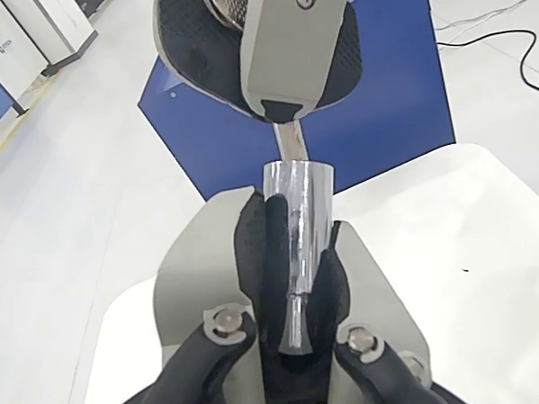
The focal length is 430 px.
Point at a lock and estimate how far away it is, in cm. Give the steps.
Position in the image: (300, 204)
Edges: (298, 158), (298, 354)
Span in pixels = 354 - 158 = 196 px
Real span ≈ 5.0 cm
Depth = focal length × real span / span in pixels = 430 × 5.0 / 196 = 11.0 cm
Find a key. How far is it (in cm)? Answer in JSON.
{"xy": [290, 139], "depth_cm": 11.7}
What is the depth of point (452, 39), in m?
2.220
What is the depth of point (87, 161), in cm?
296.3
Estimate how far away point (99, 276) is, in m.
1.887
